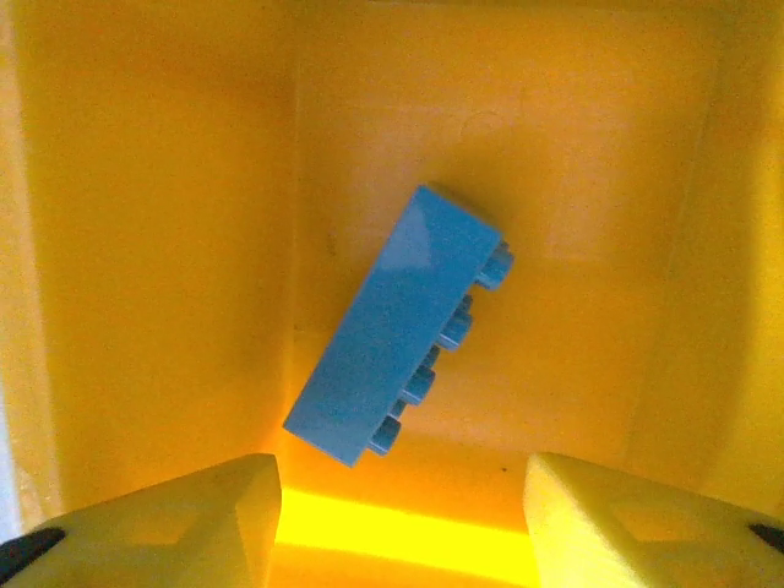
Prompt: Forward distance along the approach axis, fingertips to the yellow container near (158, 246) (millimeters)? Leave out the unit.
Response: 7

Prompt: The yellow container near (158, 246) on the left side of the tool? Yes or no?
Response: Yes.

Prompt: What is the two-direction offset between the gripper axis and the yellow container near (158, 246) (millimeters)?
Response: 41 to the left and 45 up

